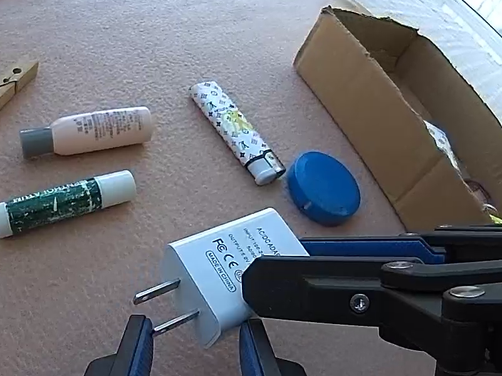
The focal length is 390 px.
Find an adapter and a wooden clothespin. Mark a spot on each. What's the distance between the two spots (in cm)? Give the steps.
Adapter: pixel (205, 266), depth: about 12.4 cm
Wooden clothespin: pixel (21, 74), depth: about 20.4 cm
Gap in the image plane: about 15.1 cm
Depth gap = 20.4 - 12.4 = 8.0 cm
Total distance = sqrt(gap in the image plane^2 + depth gap^2) = sqrt(15.1^2 + 8.0^2) = 17.1 cm
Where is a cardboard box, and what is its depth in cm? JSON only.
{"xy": [380, 77], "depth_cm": 23.1}
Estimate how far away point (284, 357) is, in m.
0.177
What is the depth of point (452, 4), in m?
1.012
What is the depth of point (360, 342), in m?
0.193
